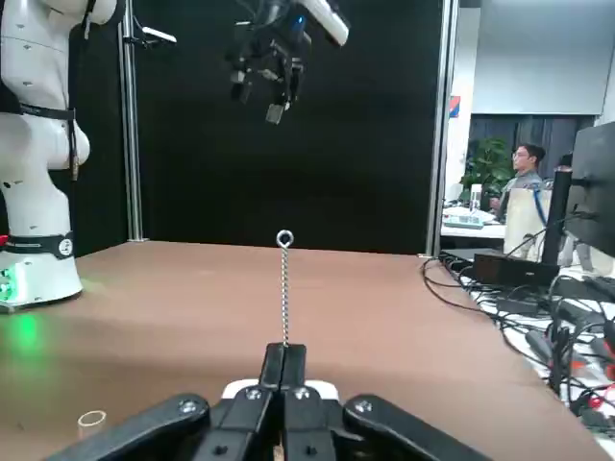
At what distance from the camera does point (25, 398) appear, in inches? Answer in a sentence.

Measured from the camera, point (25, 398) is 19.2 inches away.

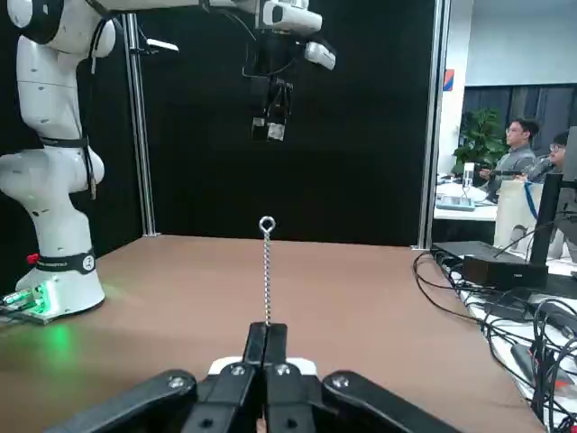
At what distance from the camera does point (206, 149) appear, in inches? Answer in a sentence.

Measured from the camera, point (206, 149) is 56.3 inches away.

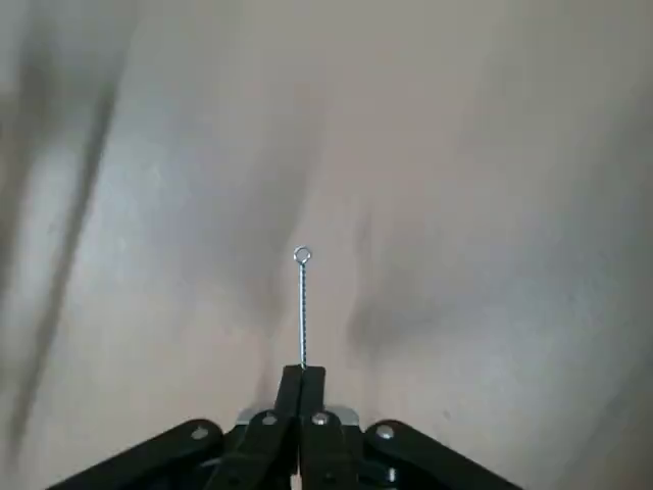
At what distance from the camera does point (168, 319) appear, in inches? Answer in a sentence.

Measured from the camera, point (168, 319) is 7.5 inches away.

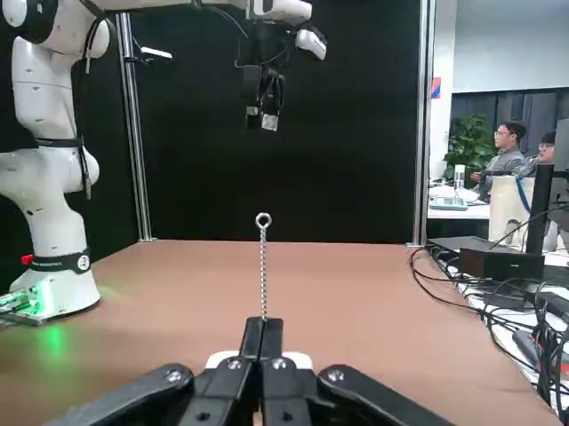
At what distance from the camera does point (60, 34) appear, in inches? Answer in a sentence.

Measured from the camera, point (60, 34) is 26.6 inches away.

